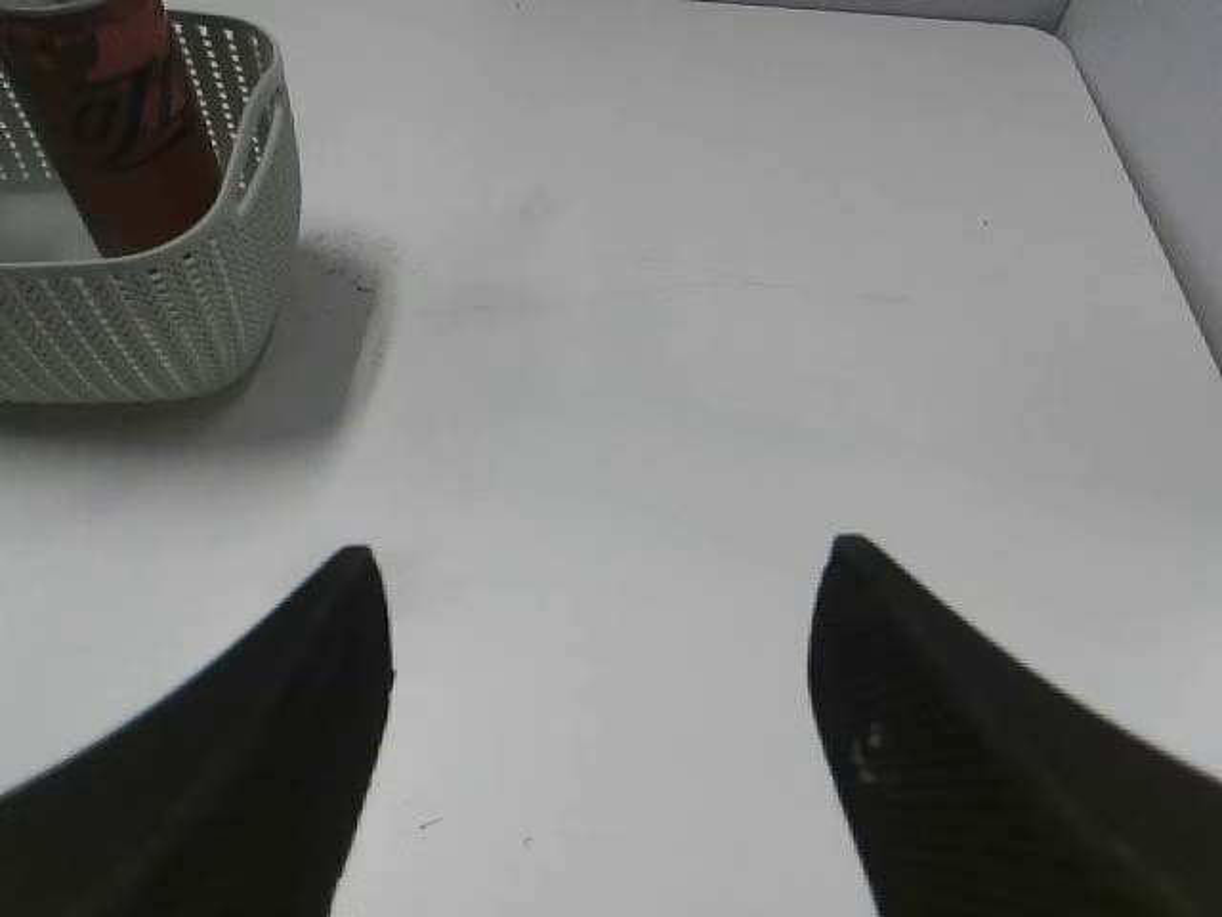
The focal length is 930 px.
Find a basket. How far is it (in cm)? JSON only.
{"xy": [155, 287], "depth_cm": 30.6}
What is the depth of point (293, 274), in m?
0.45
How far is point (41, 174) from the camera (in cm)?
44.6
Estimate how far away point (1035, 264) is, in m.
0.48
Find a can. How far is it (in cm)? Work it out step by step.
Pixel: (121, 134)
Edges: (39, 139), (192, 85)
Size in pixels = √((192 - 39)² + (139 - 85)²) = 162 px
Physical size ≈ 5.3 cm
Distance from the camera = focal length · physical size / size in pixels = 930 · 5.3 / 162 = 30.4 cm
